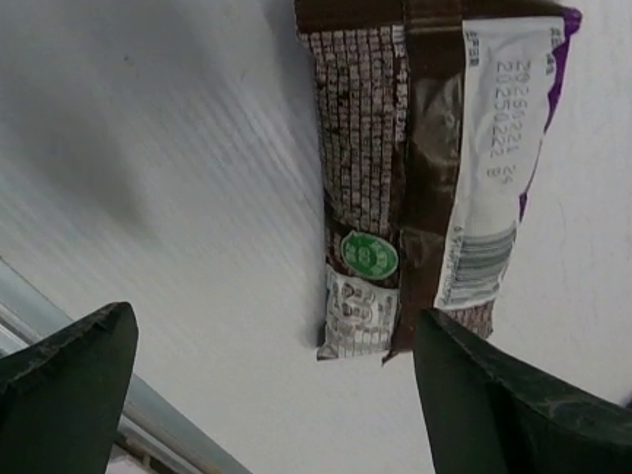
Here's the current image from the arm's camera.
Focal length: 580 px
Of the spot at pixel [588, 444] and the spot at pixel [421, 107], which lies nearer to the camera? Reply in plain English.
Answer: In the depth comparison of the spot at pixel [588, 444] and the spot at pixel [421, 107], the closer one is the spot at pixel [588, 444].
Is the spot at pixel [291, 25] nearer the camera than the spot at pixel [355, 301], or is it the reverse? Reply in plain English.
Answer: Of the spot at pixel [291, 25] and the spot at pixel [355, 301], the shallower in depth is the spot at pixel [291, 25].
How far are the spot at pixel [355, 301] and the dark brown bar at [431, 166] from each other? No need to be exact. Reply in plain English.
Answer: The estimated distance from the dark brown bar at [431, 166] to the spot at pixel [355, 301] is 5 centimeters.
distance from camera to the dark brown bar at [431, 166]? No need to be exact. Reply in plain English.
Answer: Seen from the camera, the dark brown bar at [431, 166] lies at a depth of 13 centimeters.
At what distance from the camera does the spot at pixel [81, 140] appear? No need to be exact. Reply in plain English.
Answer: The distance from the camera to the spot at pixel [81, 140] is 14 centimeters.
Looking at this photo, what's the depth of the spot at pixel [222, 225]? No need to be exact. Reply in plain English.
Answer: The distance between the camera and the spot at pixel [222, 225] comes out to 16 centimeters.
